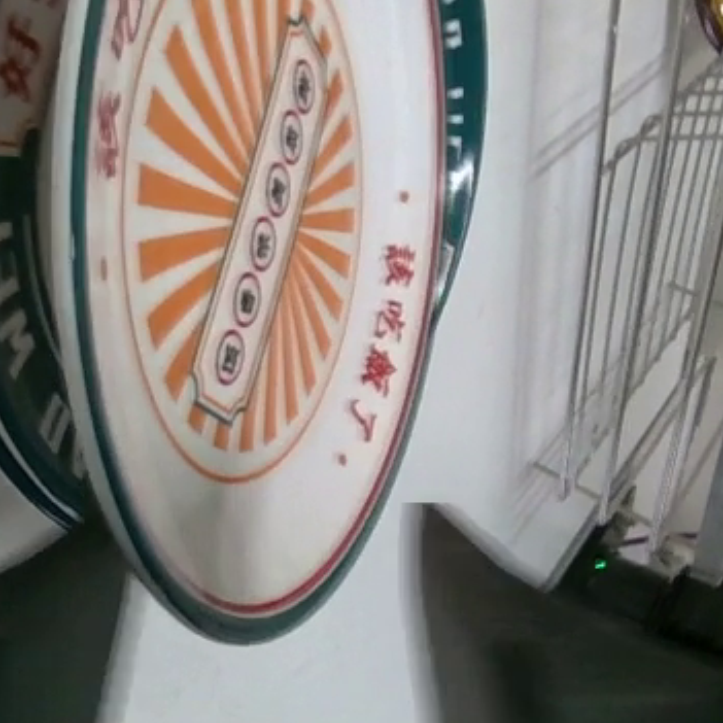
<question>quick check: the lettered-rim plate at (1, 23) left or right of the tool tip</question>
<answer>left</answer>
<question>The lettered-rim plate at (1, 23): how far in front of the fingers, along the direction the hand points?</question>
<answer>roughly 0.040 m</answer>
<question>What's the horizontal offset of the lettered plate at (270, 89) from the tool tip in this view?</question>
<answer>left 0.001 m</answer>
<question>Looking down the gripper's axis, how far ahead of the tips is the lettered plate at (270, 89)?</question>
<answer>roughly 0.077 m</answer>
